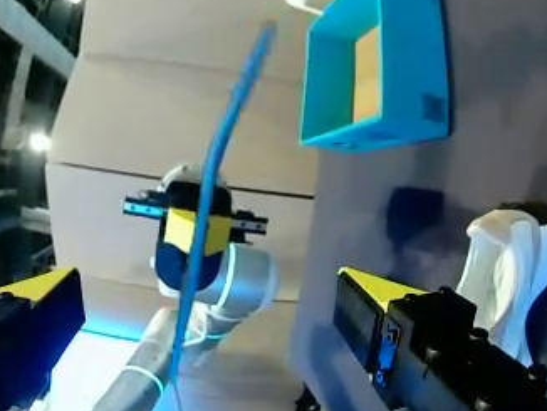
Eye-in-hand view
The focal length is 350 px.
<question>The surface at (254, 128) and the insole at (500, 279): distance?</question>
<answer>I get 166.4 cm.</answer>
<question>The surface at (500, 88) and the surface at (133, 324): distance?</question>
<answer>I get 221.2 cm.</answer>
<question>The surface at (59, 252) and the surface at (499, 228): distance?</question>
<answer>I get 215.1 cm.</answer>
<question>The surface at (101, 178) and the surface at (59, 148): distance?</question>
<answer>I get 28.3 cm.</answer>
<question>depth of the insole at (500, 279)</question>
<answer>36.3 cm or so.</answer>
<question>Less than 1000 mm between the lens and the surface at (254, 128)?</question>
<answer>No</answer>
